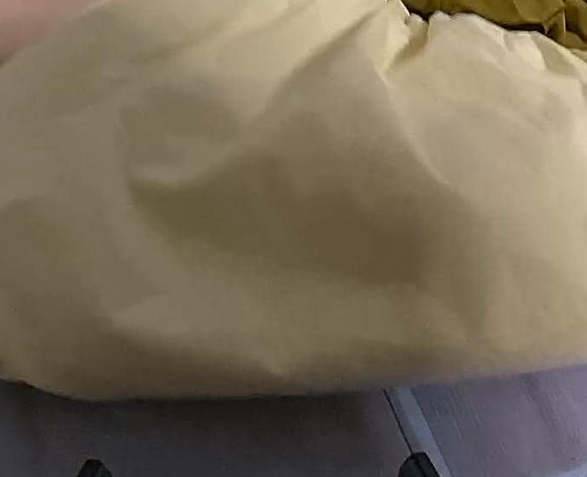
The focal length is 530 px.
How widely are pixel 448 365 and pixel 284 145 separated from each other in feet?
0.247

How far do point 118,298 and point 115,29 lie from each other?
12.0cm

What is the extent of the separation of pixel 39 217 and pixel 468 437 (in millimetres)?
139

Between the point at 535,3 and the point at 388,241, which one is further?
the point at 535,3

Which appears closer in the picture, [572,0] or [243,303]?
[243,303]

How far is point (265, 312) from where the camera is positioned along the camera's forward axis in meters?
0.130

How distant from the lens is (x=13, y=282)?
118 mm

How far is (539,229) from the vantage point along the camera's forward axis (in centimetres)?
14.7

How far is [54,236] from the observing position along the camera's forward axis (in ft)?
0.405

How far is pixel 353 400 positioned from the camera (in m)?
0.152

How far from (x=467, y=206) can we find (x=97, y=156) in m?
0.103

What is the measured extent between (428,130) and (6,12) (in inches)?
8.37

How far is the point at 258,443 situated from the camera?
13.7cm

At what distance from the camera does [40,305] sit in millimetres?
118

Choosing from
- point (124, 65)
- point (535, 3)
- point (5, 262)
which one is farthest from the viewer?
point (535, 3)

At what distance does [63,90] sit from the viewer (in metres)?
0.160

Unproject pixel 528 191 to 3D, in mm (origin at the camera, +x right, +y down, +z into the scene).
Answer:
(72, -17, 152)

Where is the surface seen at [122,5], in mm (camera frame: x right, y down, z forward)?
(-68, -100, 201)

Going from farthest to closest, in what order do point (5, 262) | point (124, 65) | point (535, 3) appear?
point (535, 3), point (124, 65), point (5, 262)

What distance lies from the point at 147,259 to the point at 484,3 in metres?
0.362

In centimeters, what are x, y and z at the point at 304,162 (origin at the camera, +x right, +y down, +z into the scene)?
(0.3, -2.1, 14.5)

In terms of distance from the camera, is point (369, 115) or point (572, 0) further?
point (572, 0)

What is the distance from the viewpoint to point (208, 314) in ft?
0.414
